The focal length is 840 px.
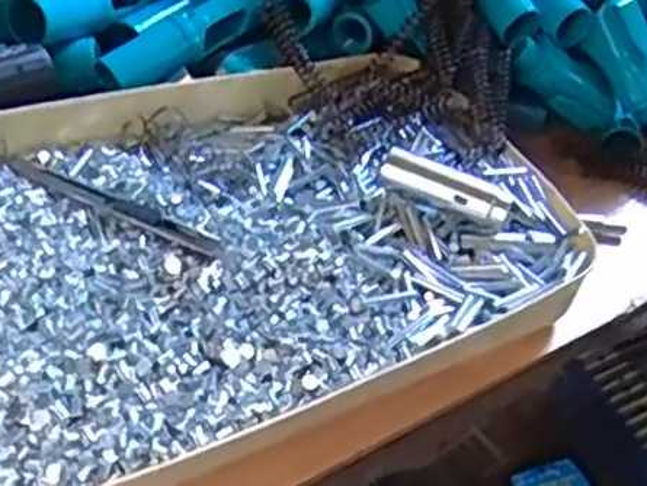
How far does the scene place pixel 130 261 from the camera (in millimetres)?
403

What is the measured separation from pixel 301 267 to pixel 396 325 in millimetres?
55

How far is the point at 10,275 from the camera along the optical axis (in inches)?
15.30

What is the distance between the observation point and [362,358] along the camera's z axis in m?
0.378

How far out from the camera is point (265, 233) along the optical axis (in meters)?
0.429

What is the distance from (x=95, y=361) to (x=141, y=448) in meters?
0.046

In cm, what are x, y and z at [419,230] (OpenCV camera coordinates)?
(5.1, -0.7, 44.2)

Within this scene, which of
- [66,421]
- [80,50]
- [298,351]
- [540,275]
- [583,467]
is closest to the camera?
[66,421]

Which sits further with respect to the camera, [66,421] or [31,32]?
[31,32]

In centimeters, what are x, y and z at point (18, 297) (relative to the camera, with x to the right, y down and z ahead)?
(-13.6, 2.4, 37.8)

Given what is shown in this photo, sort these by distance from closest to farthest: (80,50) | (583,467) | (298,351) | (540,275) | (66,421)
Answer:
(66,421) < (298,351) < (540,275) < (80,50) < (583,467)

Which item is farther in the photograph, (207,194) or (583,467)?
(583,467)

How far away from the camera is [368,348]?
0.383 metres

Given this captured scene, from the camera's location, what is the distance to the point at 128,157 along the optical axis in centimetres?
47.9

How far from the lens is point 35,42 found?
46.7 centimetres

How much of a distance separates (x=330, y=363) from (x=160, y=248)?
4.05 inches

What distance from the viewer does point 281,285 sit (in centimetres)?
40.2

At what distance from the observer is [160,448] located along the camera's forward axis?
0.335m

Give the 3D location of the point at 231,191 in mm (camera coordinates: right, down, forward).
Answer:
(-51, -29, 465)

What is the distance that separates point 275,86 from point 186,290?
17.7cm

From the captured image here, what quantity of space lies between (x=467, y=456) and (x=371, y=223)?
16.11 inches

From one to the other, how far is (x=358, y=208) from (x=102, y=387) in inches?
6.56

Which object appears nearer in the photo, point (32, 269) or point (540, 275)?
point (32, 269)
